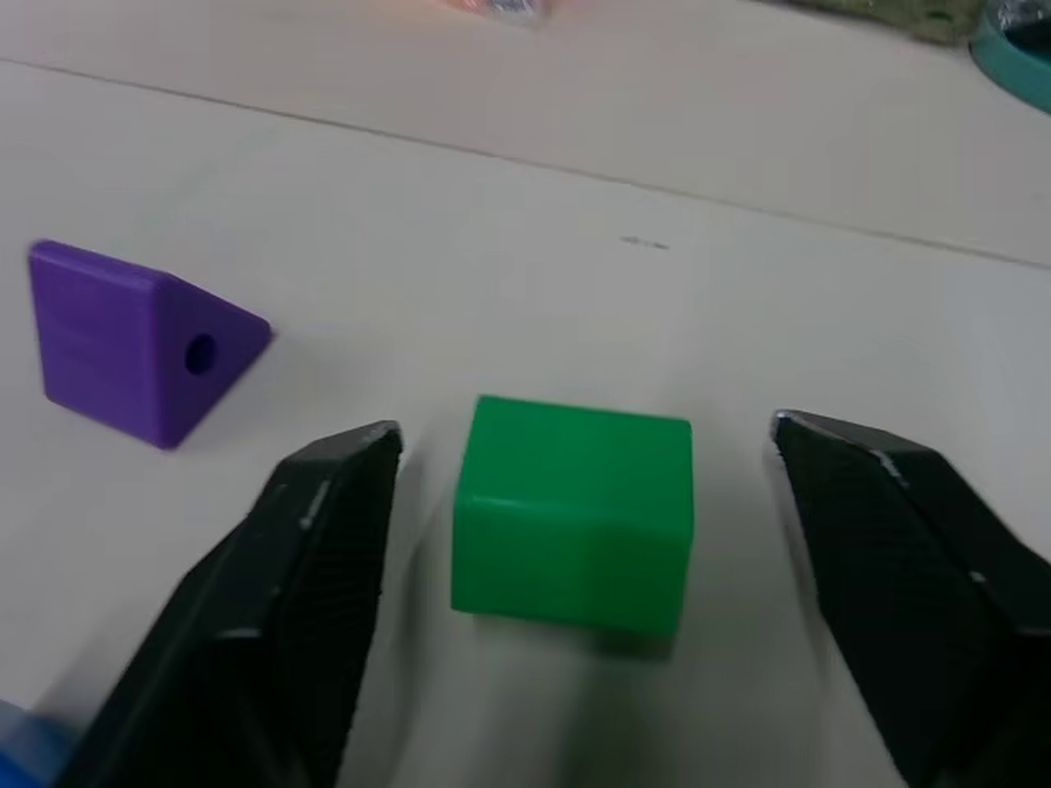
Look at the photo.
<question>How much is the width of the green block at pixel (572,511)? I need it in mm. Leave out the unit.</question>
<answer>30</answer>
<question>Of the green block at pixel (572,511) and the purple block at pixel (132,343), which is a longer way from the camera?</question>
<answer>purple block</answer>
